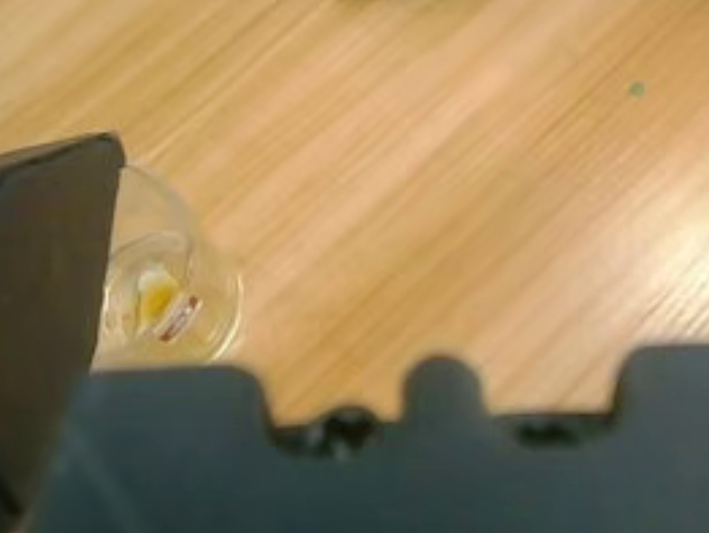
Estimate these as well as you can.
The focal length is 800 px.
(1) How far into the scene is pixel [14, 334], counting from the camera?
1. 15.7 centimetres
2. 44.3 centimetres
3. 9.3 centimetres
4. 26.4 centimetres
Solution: 3
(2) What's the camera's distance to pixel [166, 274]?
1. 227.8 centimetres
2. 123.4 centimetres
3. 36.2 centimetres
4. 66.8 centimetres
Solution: 3
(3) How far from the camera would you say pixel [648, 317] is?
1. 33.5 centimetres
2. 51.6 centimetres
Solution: 1
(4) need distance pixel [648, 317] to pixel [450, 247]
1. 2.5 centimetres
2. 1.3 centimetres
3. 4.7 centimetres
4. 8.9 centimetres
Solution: 4
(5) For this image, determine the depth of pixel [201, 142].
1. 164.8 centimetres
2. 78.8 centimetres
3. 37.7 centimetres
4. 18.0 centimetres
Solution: 3
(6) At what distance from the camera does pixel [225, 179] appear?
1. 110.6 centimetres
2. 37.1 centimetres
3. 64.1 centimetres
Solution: 2
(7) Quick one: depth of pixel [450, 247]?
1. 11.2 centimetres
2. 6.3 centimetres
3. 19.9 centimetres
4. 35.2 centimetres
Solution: 4
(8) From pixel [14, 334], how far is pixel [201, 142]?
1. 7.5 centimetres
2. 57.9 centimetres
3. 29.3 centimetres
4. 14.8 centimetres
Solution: 3
